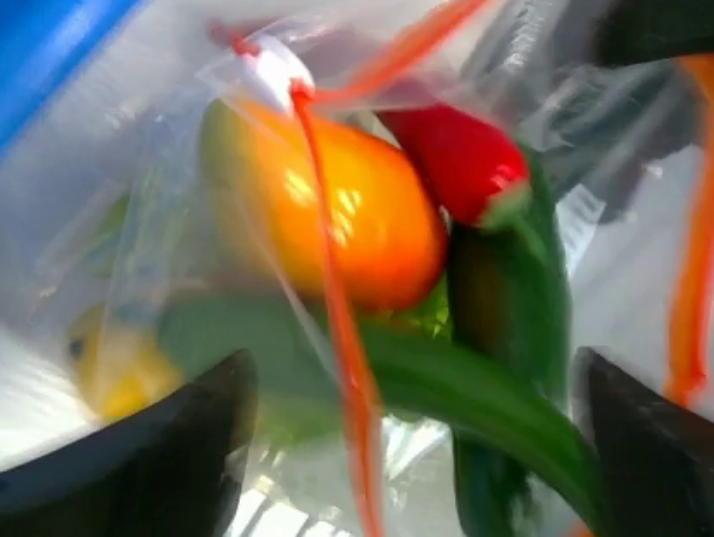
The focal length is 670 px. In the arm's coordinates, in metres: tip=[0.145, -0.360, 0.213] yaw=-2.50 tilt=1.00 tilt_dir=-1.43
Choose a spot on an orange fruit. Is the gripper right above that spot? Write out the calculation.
Orange fruit: at (254, 156)
Spot straight below the gripper: (321, 332)
Gap right in the image ~ -0.015 m
Gap up in the image ~ 0.047 m
Image right, in the arm's axes = (cos(yaw), sin(yaw)) = (cos(-2.50), sin(-2.50)) = (-0.801, -0.598)
Image up, in the arm's axes = (-sin(yaw), cos(yaw)) = (0.598, -0.801)
Move = gap right * image right + gap up * image up = -0.015 * (-0.801, -0.598) + 0.047 * (0.598, -0.801) = (0.040, -0.029) m
Target = tip + move = (0.145, -0.360) + (0.040, -0.029) = (0.185, -0.389) m
Length of the move = sqrt(0.040**2 + (-0.029)**2) = 0.049 m
Lined up (within 0.02 m)? 0.049 >= 0.02, so no
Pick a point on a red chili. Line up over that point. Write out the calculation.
Red chili: at (469, 161)
Spot straight below the gripper: (321, 332)
Gap right in the image ~ 0.047 m
Gap up in the image ~ 0.048 m
Image right, in the arm's axes = (cos(yaw), sin(yaw)) = (cos(-2.50), sin(-2.50)) = (-0.801, -0.598)
Image up, in the arm's axes = (-sin(yaw), cos(yaw)) = (0.598, -0.801)
Move = gap right * image right + gap up * image up = 0.047 * (-0.801, -0.598) + 0.048 * (0.598, -0.801) = (-0.009, -0.067) m
Target = tip + move = (0.145, -0.360) + (-0.009, -0.067) = (0.136, -0.427) m
Length of the move = sqrt((-0.009)**2 + (-0.067)**2) = 0.068 m
Lined up already (within 0.02 m)? 0.068 >= 0.02, so no
